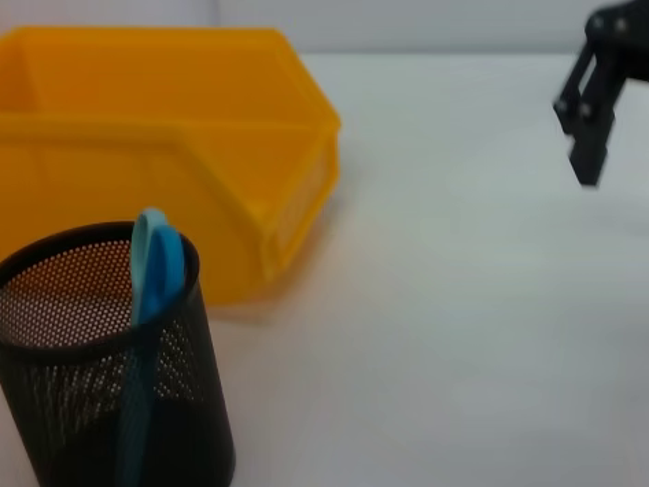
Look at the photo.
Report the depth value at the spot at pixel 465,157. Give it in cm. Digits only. 59.4
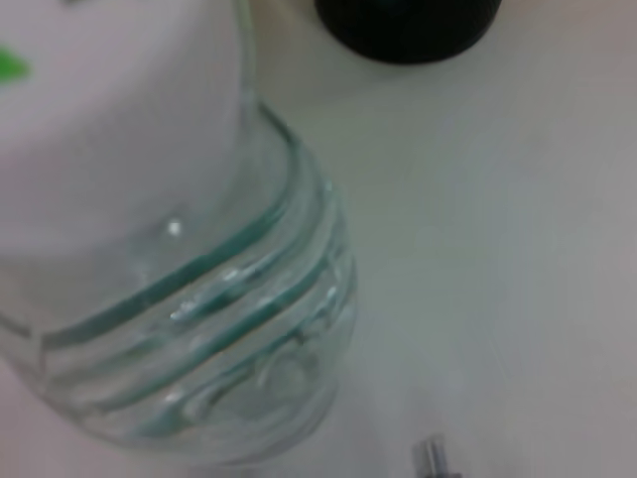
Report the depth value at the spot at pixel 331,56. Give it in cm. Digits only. 25.3
